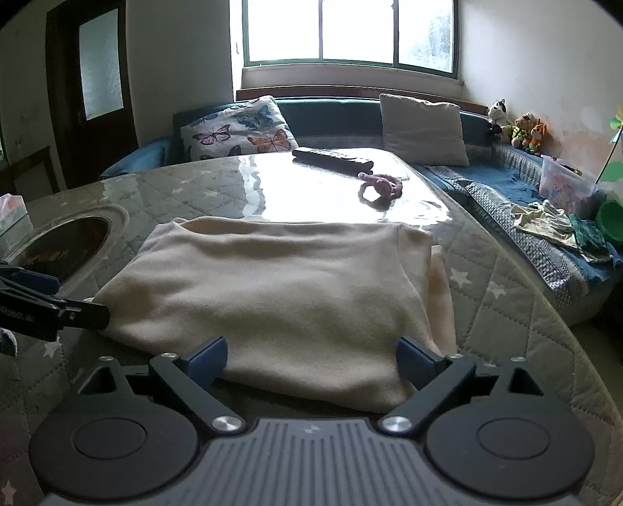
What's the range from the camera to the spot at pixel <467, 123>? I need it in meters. Close to 1.684 m.
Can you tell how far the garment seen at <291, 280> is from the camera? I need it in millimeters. It's about 202 mm away.
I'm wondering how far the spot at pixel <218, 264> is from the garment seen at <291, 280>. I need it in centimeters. My estimate is 6.7 cm.
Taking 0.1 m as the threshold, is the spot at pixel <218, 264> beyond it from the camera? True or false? True
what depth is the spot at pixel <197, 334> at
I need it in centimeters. Roughly 16.9 cm.
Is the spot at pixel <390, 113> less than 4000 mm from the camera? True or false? True
